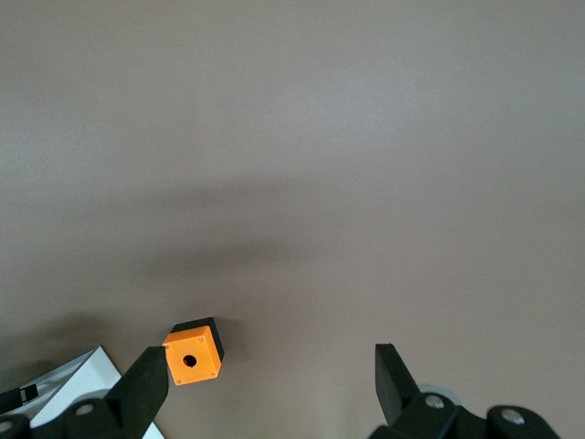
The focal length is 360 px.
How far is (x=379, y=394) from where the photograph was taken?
150 millimetres

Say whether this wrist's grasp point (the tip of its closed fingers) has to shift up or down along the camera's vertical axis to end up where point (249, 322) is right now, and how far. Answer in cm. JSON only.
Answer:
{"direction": "down", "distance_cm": 11.7}

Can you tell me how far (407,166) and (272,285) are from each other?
0.964 feet

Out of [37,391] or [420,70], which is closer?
[420,70]

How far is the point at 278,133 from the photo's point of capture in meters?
0.548

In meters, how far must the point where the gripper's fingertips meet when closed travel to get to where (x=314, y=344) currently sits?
0.491

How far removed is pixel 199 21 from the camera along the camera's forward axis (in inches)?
20.28

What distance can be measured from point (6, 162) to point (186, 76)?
325mm

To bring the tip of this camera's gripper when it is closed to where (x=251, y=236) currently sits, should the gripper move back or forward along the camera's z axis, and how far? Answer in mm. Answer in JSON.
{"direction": "forward", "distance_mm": 420}

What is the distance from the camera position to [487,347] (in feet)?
2.048

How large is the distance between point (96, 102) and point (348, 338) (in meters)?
0.565

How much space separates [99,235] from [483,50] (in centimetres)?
67.0

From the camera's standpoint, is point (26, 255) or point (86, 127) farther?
point (26, 255)

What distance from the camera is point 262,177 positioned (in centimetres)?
56.3

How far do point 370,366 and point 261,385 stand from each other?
20.1 centimetres

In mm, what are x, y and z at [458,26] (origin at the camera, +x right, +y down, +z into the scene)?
(240, -286, 513)

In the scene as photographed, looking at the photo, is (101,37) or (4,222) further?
(4,222)

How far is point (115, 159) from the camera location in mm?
559

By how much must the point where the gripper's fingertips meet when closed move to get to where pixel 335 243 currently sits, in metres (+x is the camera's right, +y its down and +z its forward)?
(0.079, -0.022, 0.422)

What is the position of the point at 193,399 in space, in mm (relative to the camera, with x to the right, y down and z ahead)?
(-188, 330, 651)

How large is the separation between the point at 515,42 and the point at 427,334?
48.3 cm

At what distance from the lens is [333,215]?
1.888ft

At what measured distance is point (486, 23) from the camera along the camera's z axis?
51.2 cm

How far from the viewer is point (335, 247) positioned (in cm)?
58.7

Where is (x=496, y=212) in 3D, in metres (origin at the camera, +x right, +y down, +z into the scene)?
(0.329, -0.014, 0.572)
